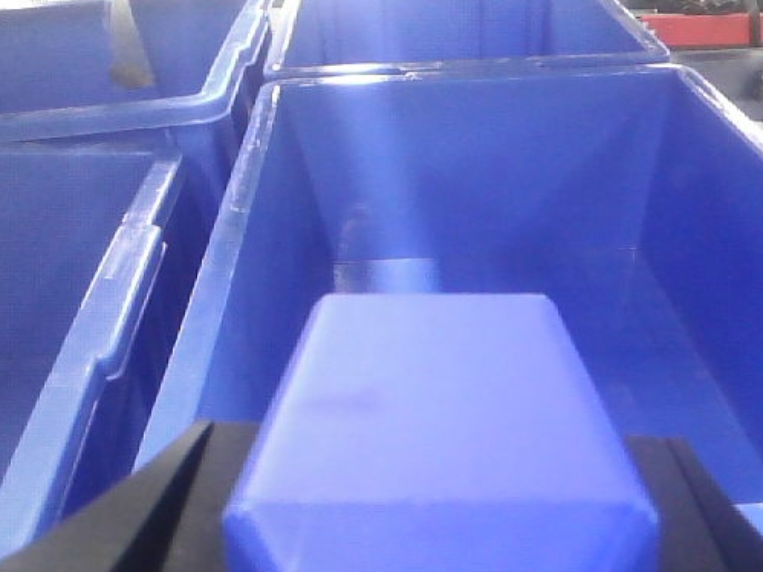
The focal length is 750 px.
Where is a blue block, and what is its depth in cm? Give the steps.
Location: (439, 511)
Opposite edges: (228, 506), (649, 506)
Apparent span = 649 - 228 = 421 px
True span ~ 4.2 cm
Depth = focal length * true span / apparent span = 750 * 4.2 / 421 = 7.5 cm
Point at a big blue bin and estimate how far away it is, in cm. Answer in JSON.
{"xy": [28, 77], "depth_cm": 81.2}
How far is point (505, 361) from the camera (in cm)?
10.3
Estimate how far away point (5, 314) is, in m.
0.572
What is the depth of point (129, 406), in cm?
37.7
